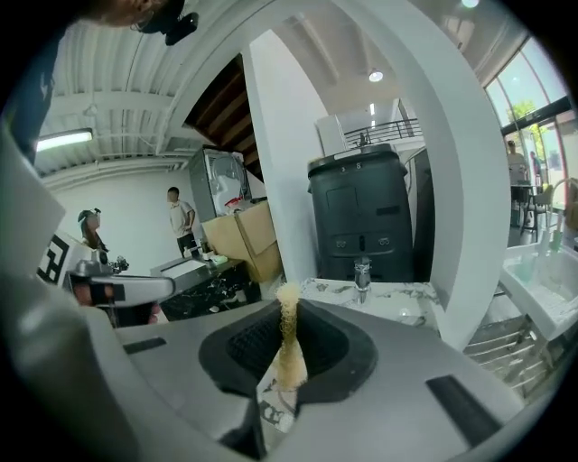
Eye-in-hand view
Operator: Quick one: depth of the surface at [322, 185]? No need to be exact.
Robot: I'd estimate 72 cm.
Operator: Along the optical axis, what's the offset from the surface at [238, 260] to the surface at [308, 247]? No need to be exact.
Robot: The gap is 25 cm.
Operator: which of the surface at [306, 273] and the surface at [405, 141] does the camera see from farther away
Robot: Farther: the surface at [405, 141]
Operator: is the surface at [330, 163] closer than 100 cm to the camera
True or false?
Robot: true
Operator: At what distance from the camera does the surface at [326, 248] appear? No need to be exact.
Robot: Somewhere near 82 cm.
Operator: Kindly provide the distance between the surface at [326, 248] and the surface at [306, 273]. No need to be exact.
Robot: My estimate is 30 cm.
